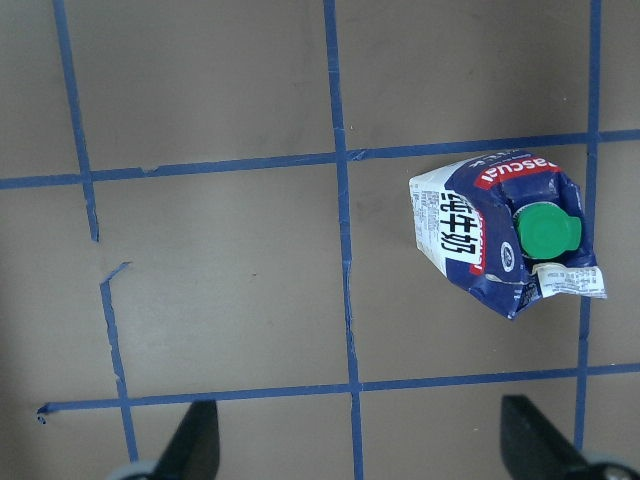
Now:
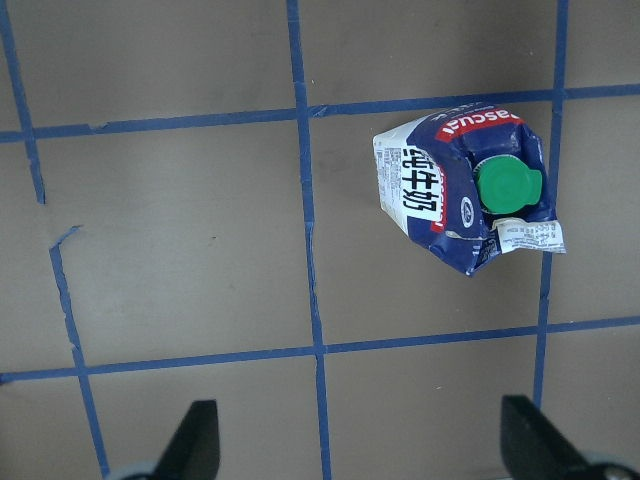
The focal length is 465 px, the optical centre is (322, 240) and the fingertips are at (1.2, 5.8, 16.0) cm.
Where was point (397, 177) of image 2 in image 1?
[435, 219]
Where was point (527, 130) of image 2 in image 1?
[565, 178]
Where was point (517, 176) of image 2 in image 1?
[557, 223]
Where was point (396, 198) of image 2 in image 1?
[434, 239]
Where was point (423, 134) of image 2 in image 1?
[461, 180]
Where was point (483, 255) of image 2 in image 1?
[524, 299]
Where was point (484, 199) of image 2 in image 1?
[524, 244]
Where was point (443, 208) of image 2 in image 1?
[482, 251]
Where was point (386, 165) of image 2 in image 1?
[423, 207]
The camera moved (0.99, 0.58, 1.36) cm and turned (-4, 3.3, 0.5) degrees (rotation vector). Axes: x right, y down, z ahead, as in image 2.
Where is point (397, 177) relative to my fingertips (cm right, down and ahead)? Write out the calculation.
Match in image 1: (435, 219)
Lens distortion: small
Corrected for the turn = (435, 219) rotated by (4, -3.3, -0.5) degrees = (407, 186)
Parallax in x = 407 − 397 = 10 px
Pixels from centre = 407 − 322 = 85 px
Depth = (focal length × move right − pixels from centre × move ahead) ÷ parallax = (465 × 0.99 − 85 × 1.36) ÷ 10 = (460.35 − 115.6) ÷ 10 = 344.75 ÷ 10 = 34.5 cm
Right of the camera = (x − centre x) × depth ÷ focal length = (397 − 322) × 34.5 ÷ 465 = 5.6 cm
Down from the camera = (y − centre y) × depth ÷ focal length = (177 − 240) × 34.5 ÷ 465 = -4.7 cm
Offset = (right, down, depth) − fingertips = (5.6, -4.7, 34.5) − (1.2, 5.8, 16.0) = (4.4, -10.5, 18.5) cm
Between the fingers? no
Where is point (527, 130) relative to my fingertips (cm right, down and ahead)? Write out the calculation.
Match in image 1: (565, 178)
Lens distortion: small
Corrected for the turn = (565, 178) rotated by (4, -3.3, -0.5) degrees = (534, 145)
Parallax in y = 145 − 130 = 15 px
Pixels from centre = 145 − 240 = -95 px
Depth = (focal length × move down − pixels from centre × move ahead) ÷ parallax = (465 × 0.58 − (-95) × 1.36) ÷ 15 = (269.7 − (-129.2)) ÷ 15 = 398.9 ÷ 15 = 26.6 cm
Right of the camera = (x − centre x) × depth ÷ focal length = (527 − 322) × 26.6 ÷ 465 = 11.7 cm
Down from the camera = (y − centre y) × depth ÷ focal length = (130 − 240) × 26.6 ÷ 465 = -6.3 cm
Offset = (right, down, depth) − fingertips = (11.7, -6.3, 26.6) − (1.2, 5.8, 16.0) = (10.5, -12.1, 10.6) cm
Between the fingers? no
